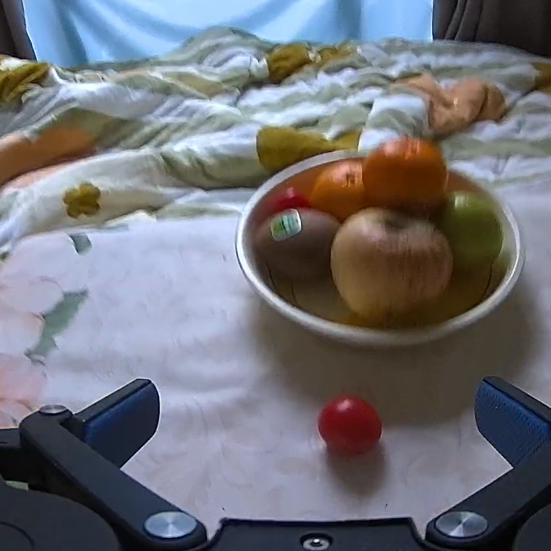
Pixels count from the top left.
Question: Work out whether the rumpled flowered duvet at (84, 126) or the cream bowl at (508, 272) is the more distant one.
Answer: The farther one is the rumpled flowered duvet.

Question: how far away is the yellow-red apple at (390, 262) from the camera in this shot
Round it.
Answer: 27 centimeters, roughly.

Question: Can I get the width of the small red tomato at (349, 422)? Round it.
Answer: 3 centimeters, roughly.

Question: Depth to the cloth at (182, 338), please. Round it.
Answer: Approximately 31 centimeters.

